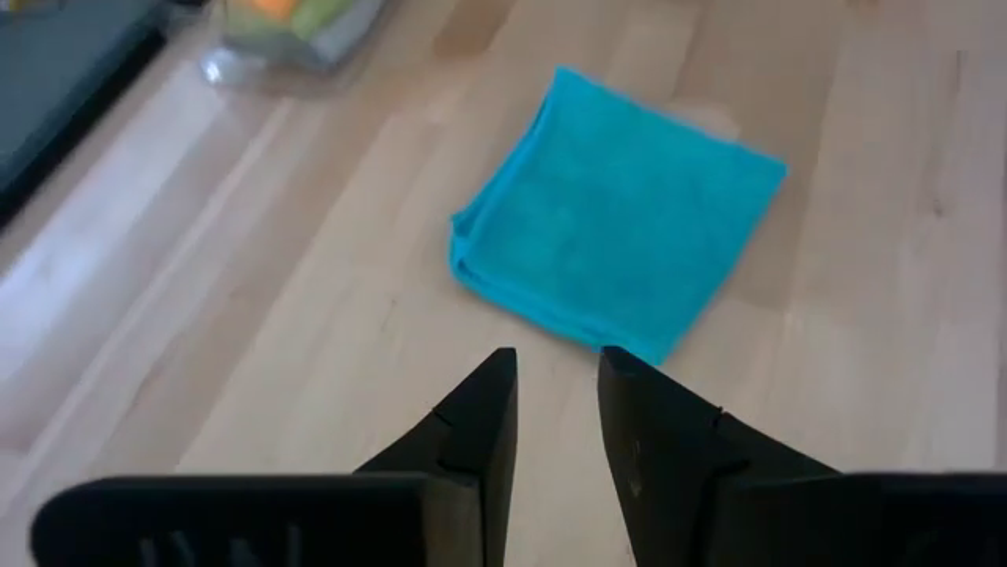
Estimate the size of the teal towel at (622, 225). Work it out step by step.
Real size ≈ 14.8 cm
Edge pixels: (502, 167), (728, 276)
Size in pixels = √((728 − 502)² + (276 − 167)²) = 251 px
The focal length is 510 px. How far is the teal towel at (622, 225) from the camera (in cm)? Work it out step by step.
Depth = focal length × real size ÷ size in pixels = 510 × 14.8 ÷ 251 = 30.1 cm
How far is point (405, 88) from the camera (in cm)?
38.2
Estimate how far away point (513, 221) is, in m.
0.311
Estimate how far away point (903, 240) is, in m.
0.279
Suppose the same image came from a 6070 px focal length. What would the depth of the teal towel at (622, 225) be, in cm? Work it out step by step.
Depth = focal length × real size ÷ size in pixels = 6070 × 14.8 ÷ 251 = 357.9 cm
